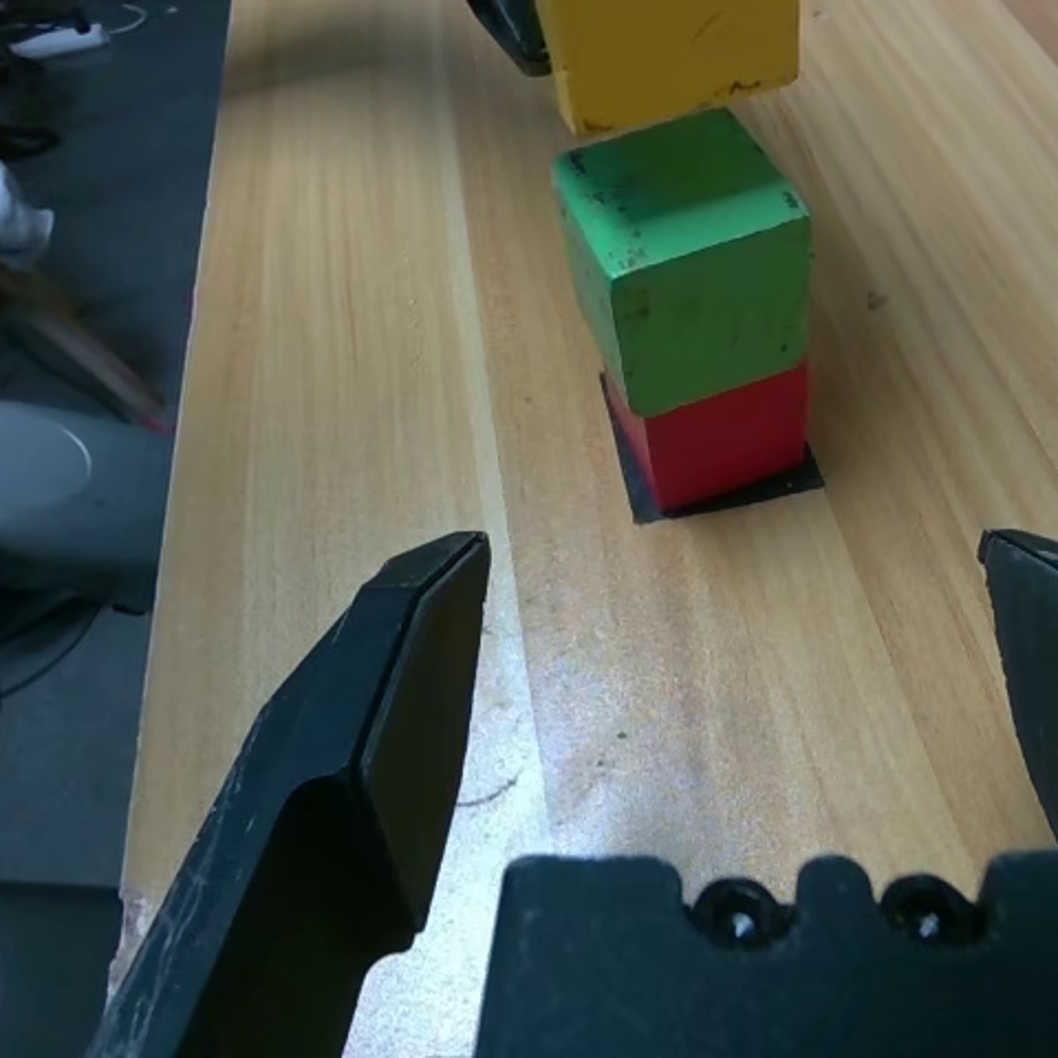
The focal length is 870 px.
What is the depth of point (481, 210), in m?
0.289
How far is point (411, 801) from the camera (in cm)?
9.2
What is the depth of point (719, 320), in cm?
17.3
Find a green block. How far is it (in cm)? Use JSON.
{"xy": [688, 236], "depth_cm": 15.9}
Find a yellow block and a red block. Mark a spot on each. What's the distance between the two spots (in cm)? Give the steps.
Yellow block: pixel (635, 60), depth ≈ 13.7 cm
Red block: pixel (713, 446), depth ≈ 20.3 cm
Offset across the image ≈ 5.8 cm
Depth offset = 20.3 − 13.7 = 6.6 cm
Total distance = √(offset across the image² + depth offset²) = √(5.8² + 6.6²) = 8.8 cm
